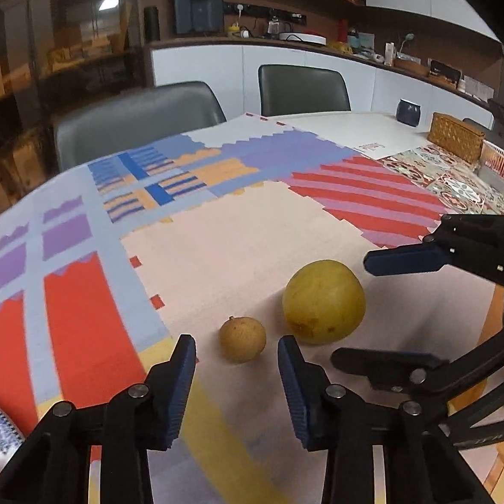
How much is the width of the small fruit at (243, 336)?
0.025 metres
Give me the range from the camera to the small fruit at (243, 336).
0.137 metres
